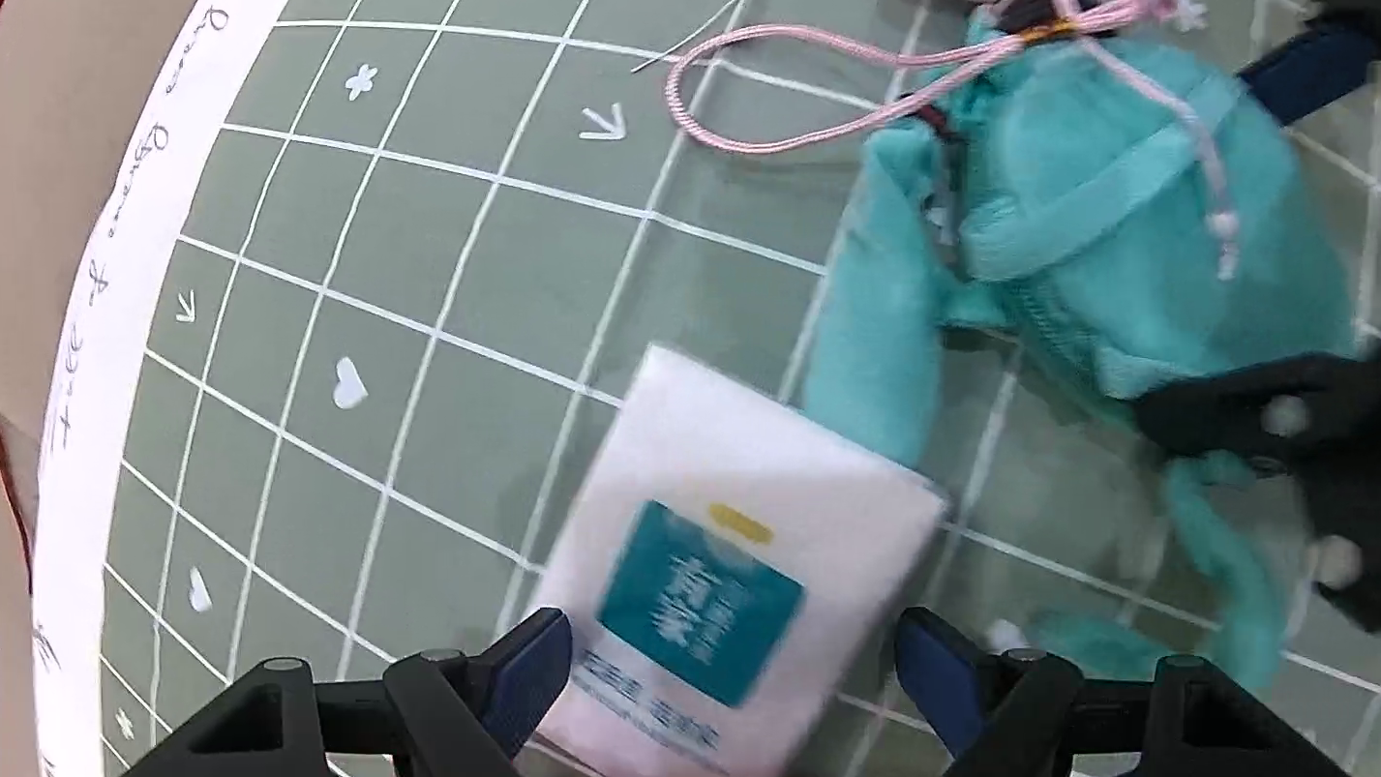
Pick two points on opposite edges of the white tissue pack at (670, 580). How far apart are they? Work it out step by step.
True span: about 6.3 cm
Edge pixels: (565, 525), (845, 671)
Span in pixels = sqrt((845 - 565)^2 + (671 - 525)^2) = 316 px
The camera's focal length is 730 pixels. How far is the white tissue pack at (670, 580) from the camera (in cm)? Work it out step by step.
Depth = focal length * true span / span in pixels = 730 * 6.3 / 316 = 14.6 cm
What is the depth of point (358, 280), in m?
0.186
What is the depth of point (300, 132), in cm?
19.5
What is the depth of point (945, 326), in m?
0.155
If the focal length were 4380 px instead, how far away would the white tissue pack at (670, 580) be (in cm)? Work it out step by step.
Depth = focal length * true span / span in pixels = 4380 * 6.3 / 316 = 87.3 cm
